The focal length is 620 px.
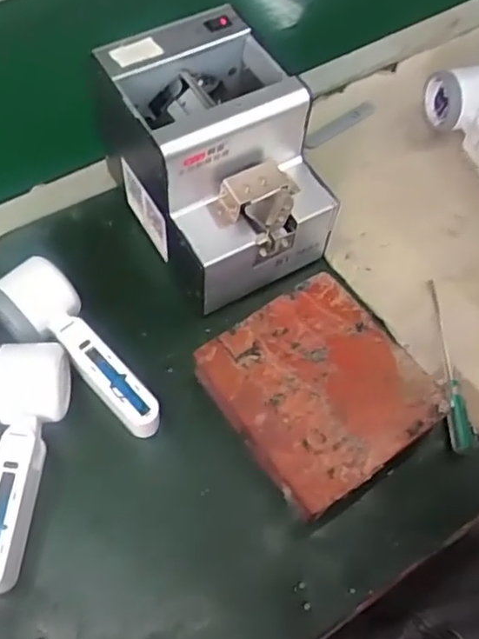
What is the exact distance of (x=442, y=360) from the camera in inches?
20.09

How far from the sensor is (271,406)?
17.33 inches

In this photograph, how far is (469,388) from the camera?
49.4 cm

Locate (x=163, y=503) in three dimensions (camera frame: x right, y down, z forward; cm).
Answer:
(-5.5, 13.3, 45.0)

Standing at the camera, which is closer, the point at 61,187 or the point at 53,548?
the point at 53,548

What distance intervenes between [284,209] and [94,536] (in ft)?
0.896

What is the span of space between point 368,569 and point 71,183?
41.7 cm

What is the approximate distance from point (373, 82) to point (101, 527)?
0.521 metres

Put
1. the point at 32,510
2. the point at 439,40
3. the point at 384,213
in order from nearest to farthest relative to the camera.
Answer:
the point at 32,510, the point at 384,213, the point at 439,40

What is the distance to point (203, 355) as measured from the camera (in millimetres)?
458

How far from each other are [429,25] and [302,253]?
14.93 inches

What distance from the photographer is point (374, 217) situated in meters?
0.579

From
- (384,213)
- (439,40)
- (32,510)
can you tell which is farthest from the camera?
(439,40)

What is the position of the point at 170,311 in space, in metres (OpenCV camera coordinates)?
(-0.058, -0.007, 0.515)

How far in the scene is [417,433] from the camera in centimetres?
43.4

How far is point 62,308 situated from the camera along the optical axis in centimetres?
47.1

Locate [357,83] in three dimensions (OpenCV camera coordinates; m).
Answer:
(0.126, -0.251, 0.654)

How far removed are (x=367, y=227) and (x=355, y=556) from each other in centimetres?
28.7

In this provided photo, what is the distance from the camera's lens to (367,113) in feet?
2.118

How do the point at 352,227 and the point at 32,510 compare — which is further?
the point at 352,227

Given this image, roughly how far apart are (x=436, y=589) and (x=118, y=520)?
0.304m

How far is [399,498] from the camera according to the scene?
45.3 cm

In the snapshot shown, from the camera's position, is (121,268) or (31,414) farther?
(121,268)
